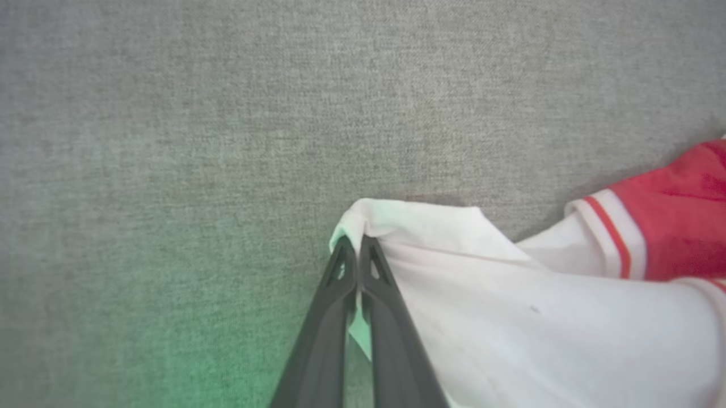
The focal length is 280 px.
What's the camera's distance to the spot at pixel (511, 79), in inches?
4.3
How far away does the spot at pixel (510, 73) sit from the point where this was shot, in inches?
4.3
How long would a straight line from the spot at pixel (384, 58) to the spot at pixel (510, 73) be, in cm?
5.1
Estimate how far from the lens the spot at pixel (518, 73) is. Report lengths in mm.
109
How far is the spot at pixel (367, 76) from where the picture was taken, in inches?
3.9
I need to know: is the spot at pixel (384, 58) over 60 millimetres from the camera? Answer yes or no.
yes
